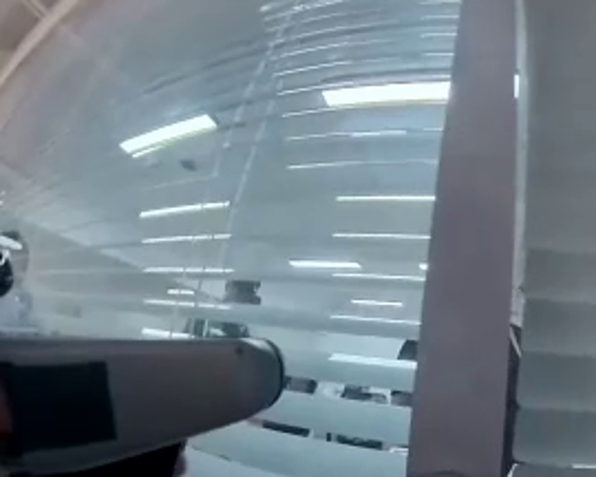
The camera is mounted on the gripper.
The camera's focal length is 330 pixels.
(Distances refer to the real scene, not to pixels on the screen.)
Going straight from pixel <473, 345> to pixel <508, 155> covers 7.7 centimetres.
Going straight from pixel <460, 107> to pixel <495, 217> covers 5.6 centimetres.
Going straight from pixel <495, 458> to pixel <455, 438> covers 1.6 centimetres.
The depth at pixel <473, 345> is 9.7 centimetres.
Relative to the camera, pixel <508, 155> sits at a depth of 11.5 centimetres.
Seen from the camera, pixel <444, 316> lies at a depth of 10.5 centimetres.
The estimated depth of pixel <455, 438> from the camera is 8.8 centimetres.
